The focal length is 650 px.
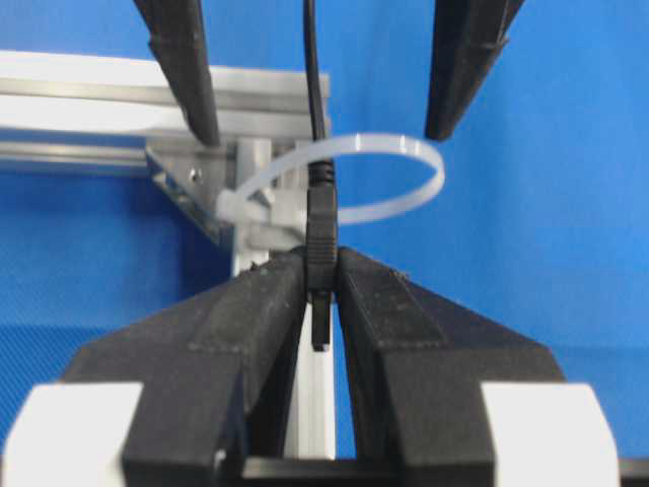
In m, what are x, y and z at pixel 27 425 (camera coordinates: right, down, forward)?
(-0.029, 0.019, 0.064)

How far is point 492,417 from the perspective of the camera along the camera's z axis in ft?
0.21

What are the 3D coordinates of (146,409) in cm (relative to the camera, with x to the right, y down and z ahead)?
(-1.7, 1.7, 6.6)

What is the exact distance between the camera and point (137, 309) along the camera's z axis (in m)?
0.21

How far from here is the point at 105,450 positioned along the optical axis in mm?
61

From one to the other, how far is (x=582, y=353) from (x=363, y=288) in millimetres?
141

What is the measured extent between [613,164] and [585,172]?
0.046 feet

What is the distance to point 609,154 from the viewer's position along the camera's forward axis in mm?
262

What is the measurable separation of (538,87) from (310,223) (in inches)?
6.45

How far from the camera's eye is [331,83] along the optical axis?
25.8 cm

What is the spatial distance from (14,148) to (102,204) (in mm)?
33

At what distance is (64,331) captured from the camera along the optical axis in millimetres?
201

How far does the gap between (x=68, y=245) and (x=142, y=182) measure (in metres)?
0.03

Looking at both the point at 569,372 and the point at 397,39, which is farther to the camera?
the point at 397,39

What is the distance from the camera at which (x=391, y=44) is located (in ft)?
0.89

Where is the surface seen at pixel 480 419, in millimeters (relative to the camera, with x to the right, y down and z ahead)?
(17, 18, 65)

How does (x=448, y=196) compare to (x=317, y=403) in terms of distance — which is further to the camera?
(x=448, y=196)

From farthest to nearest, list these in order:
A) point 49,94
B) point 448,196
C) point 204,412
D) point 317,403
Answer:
point 448,196, point 49,94, point 317,403, point 204,412

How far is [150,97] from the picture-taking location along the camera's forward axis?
21.3cm

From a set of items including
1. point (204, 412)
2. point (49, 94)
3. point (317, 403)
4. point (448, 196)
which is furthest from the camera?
point (448, 196)

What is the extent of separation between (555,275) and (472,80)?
0.12 metres

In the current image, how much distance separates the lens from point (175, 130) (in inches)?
8.15

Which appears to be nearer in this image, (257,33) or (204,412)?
(204,412)
